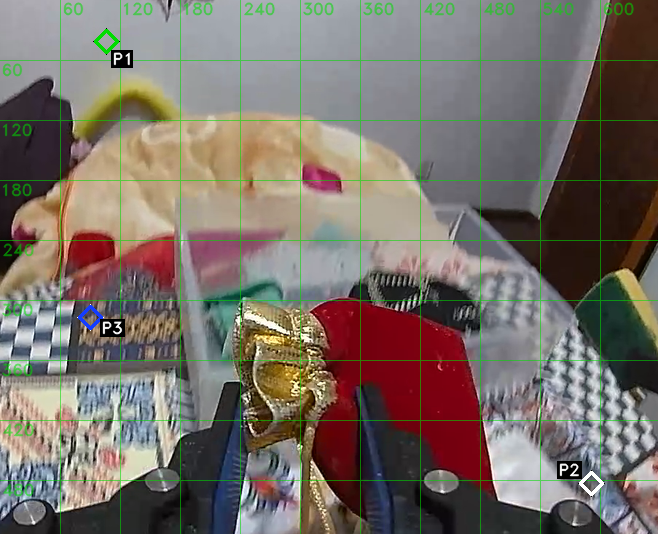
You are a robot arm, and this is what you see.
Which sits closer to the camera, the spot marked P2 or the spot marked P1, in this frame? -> It looks like the spot marked P2 is nearer.
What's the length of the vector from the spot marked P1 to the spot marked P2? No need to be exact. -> Best guess: 163 centimetres.
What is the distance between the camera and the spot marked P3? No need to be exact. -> Around 30 centimetres.
